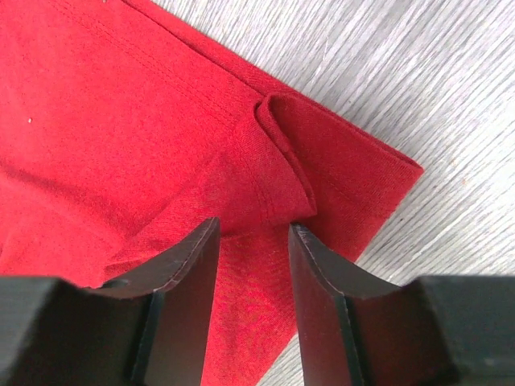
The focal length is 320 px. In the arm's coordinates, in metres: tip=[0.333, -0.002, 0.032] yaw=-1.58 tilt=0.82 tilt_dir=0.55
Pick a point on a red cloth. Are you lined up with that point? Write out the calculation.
Red cloth: at (140, 132)
Where the gripper would land if it went straight down: (253, 230)
Offset right in the image ≈ -0.086 m
Offset up in the image ≈ 0.044 m
Image right, in the arm's axes = (cos(yaw), sin(yaw)) = (cos(-1.58), sin(-1.58)) = (-0.009, -1.000)
Image up, in the arm's axes = (-sin(yaw), cos(yaw)) = (1.000, -0.009)
Move = offset right * image right + offset up * image up = -0.086 * (-0.009, -1.000) + 0.044 * (1.000, -0.009) = (0.045, 0.086) m
Target = tip + move = (0.333, -0.002) + (0.045, 0.086) = (0.378, 0.084) m
Distance to move = sqrt(0.045^2 + 0.086^2) = 0.097 m
Lined up (within 0.02 m)? 0.097 >= 0.02, so no
